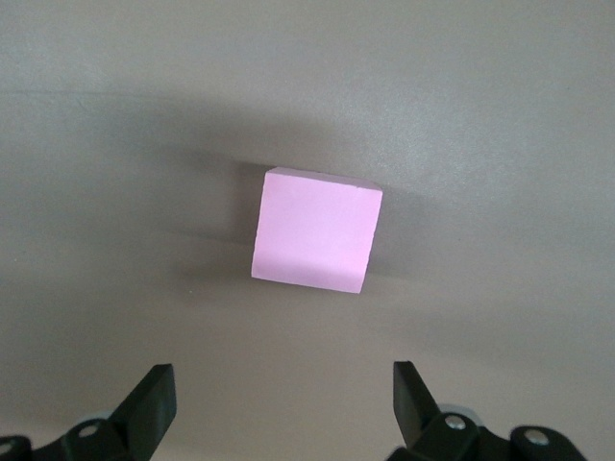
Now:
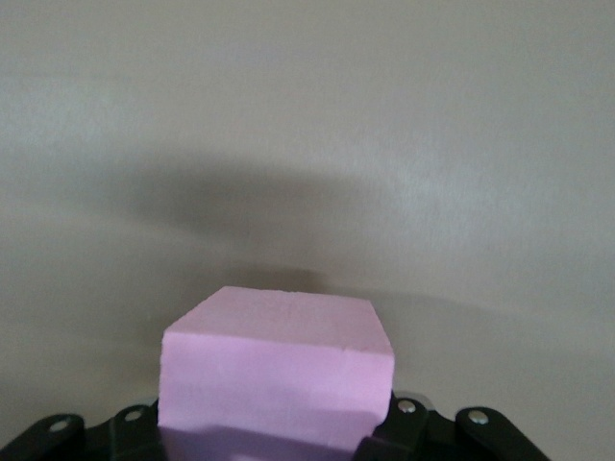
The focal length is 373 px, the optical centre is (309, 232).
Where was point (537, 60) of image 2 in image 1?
[507, 90]
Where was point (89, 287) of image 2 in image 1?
[144, 265]
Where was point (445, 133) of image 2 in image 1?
[431, 147]
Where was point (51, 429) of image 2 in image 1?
on the gripper
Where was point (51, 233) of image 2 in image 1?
[111, 223]
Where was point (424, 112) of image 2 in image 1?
[415, 130]
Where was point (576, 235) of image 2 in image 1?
[527, 228]
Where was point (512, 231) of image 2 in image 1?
[479, 225]
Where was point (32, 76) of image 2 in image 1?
[90, 93]
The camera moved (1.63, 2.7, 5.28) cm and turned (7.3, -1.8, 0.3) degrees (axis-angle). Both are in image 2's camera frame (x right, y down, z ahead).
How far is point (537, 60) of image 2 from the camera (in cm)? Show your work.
In image 1: (507, 90)
Lens distortion: small
With the camera's turn undone = (507, 90) rotated by (-7.3, 1.8, -0.3) degrees = (513, 139)
Disparity in y = 139 − 60 = 79 px
Pixels from centre = 139 − 232 = -93 px
Depth = (focal length × move down − pixels from centre × move ahead) ÷ disparity = (373 × 2.7 − (-93) × 5.28) ÷ 79 = (1007.1 − (-491.04)) ÷ 79 = 1498.14 ÷ 79 = 19.0 cm
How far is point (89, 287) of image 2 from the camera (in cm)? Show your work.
In image 1: (144, 265)
Lens distortion: small
With the camera's turn undone = (144, 265) rotated by (-7.3, 1.8, -0.3) degrees = (155, 314)
Disparity in x = 155 − 89 = 66 px
Pixels from centre = 155 − 309 = -154 px
Depth = (focal length × move right − pixels from centre × move ahead) ÷ disparity = (373 × 1.63 − (-154) × 5.28) ÷ 66 = (607.99 − (-813.12)) ÷ 66 = 1421.11 ÷ 66 = 21.5 cm
